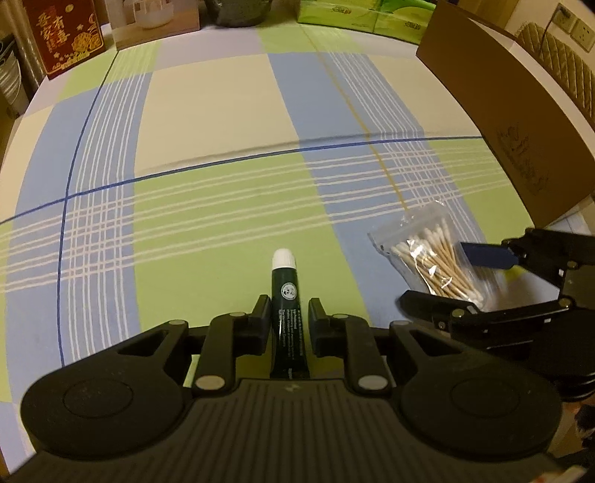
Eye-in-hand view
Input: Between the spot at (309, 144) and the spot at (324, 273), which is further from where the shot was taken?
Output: the spot at (309, 144)
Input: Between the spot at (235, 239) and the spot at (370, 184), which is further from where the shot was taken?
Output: the spot at (370, 184)
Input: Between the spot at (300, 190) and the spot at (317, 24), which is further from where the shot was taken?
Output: the spot at (317, 24)
